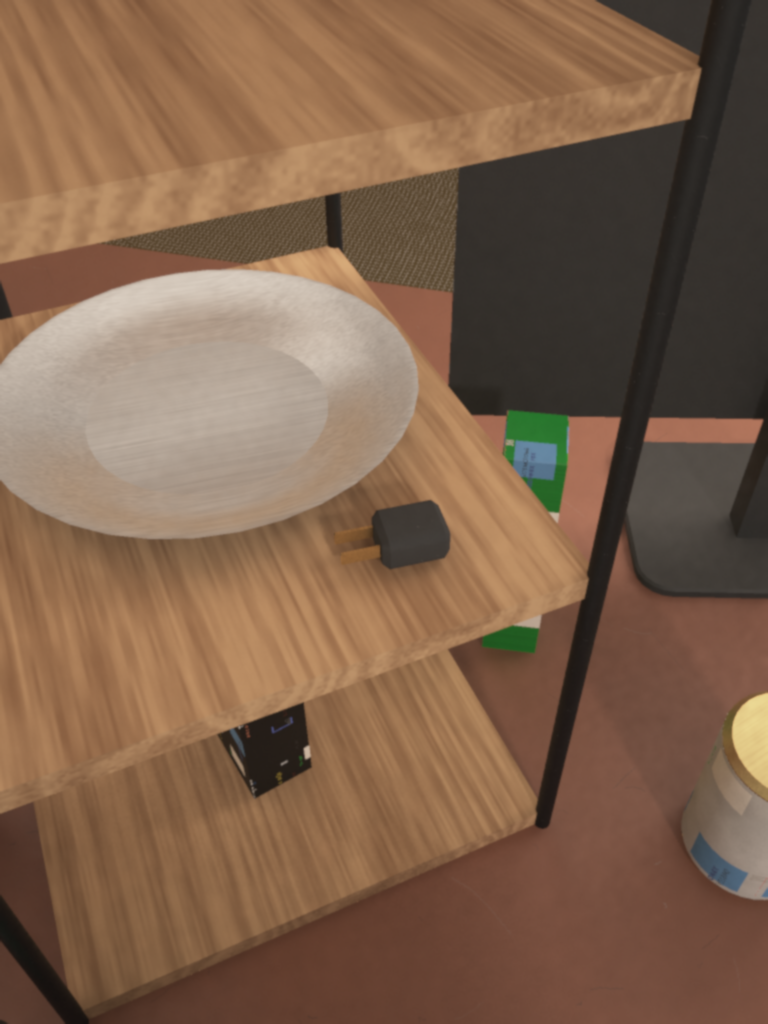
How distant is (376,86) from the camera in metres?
0.254

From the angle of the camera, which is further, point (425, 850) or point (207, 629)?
point (425, 850)

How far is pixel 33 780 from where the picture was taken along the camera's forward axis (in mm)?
348

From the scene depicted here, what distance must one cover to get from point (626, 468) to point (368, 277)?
237.9 cm

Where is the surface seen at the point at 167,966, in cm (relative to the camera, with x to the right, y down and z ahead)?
(-11.7, 24.5, 50.6)

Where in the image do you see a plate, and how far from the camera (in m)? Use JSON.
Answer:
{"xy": [202, 403], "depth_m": 0.497}

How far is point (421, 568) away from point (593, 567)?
75 millimetres

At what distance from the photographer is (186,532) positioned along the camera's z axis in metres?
0.405

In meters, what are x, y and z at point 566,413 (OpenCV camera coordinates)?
(0.133, -0.072, 0.683)

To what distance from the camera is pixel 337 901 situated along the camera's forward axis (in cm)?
53.2

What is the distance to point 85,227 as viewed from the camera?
220 millimetres

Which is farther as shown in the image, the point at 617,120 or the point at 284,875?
the point at 284,875

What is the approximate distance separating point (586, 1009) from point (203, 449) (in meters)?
0.360

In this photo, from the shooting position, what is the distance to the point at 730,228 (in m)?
0.577

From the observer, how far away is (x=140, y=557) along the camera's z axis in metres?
0.425

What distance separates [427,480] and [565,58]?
0.740 ft

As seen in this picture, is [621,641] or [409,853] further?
[621,641]

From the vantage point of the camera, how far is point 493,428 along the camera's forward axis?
0.843 m
